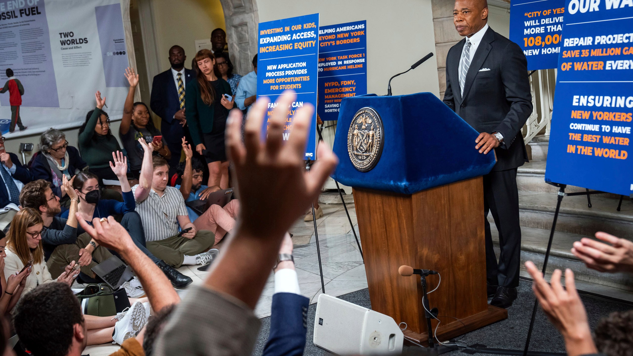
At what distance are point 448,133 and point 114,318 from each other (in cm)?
207

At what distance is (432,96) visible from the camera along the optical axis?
2227 mm

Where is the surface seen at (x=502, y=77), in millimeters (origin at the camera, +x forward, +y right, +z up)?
(2709, 965, 525)

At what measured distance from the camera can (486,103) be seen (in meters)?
2.76

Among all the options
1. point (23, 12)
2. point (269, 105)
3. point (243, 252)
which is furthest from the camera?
point (23, 12)

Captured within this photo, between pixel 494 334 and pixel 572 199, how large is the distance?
1.59 meters

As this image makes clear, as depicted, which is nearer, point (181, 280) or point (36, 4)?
point (181, 280)

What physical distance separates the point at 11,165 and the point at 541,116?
4.72 m

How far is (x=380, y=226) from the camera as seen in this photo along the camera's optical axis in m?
2.42

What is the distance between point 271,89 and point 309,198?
358 cm

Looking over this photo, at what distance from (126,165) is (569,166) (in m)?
2.87

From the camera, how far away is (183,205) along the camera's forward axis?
4.32 m

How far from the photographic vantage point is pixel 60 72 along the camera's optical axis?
5.28m

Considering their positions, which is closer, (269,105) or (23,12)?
(269,105)

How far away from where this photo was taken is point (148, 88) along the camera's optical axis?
7270 millimetres

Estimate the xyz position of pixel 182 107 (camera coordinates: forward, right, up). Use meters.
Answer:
(5.63, -1.45, 0.76)

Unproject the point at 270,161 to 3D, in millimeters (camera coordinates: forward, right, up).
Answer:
(409, -36, 13)

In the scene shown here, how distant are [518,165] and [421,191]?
0.83 meters

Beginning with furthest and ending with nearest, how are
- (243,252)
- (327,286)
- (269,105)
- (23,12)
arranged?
(23,12), (269,105), (327,286), (243,252)

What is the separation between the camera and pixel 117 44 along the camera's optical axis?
555 centimetres

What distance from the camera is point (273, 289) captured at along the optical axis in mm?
3496

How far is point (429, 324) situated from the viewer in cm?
225

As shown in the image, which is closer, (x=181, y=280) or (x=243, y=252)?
(x=243, y=252)
